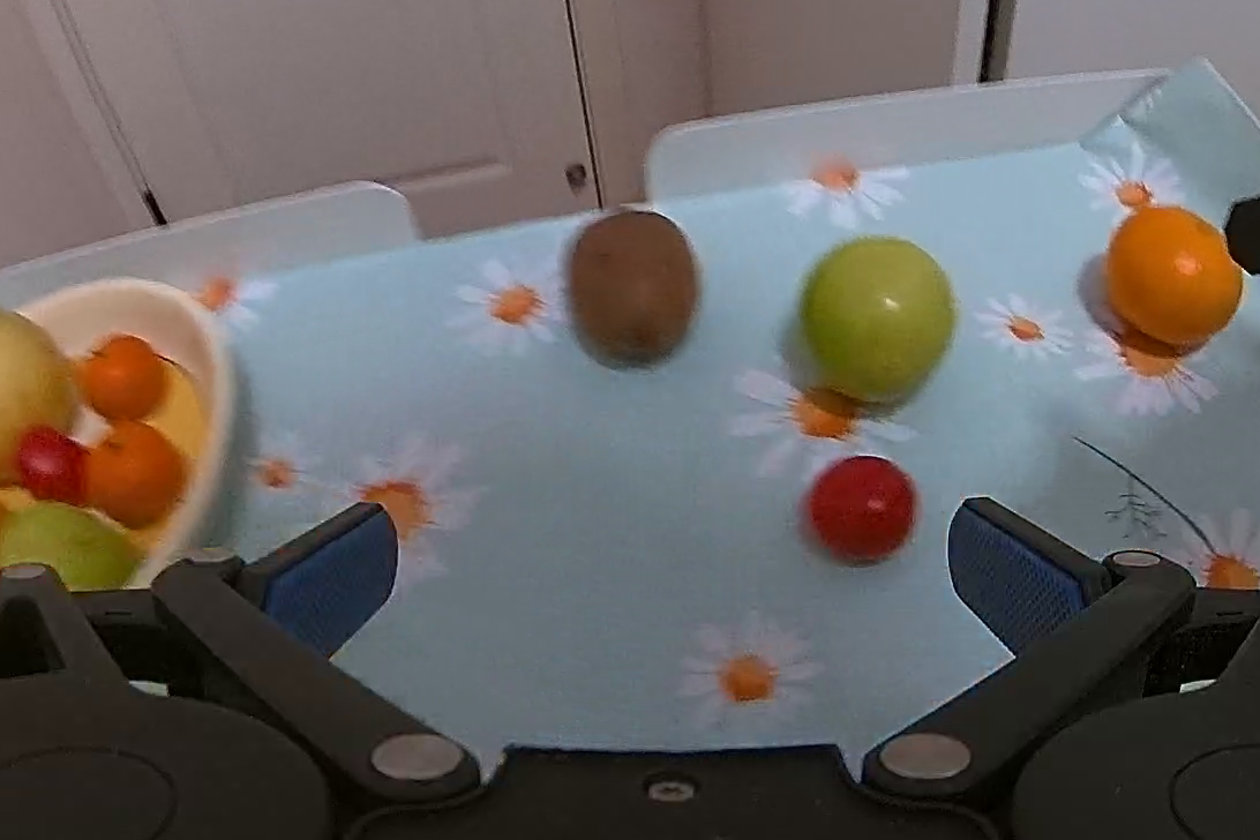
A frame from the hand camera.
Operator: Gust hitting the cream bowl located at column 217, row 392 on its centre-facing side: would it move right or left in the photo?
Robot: left
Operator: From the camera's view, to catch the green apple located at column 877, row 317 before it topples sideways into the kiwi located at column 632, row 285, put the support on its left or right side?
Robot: left
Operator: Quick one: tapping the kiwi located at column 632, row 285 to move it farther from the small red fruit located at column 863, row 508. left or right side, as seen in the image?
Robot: right
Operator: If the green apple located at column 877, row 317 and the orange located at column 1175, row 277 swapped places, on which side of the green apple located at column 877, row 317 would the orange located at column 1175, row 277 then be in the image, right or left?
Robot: left
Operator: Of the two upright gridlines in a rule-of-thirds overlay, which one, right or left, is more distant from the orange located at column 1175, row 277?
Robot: left
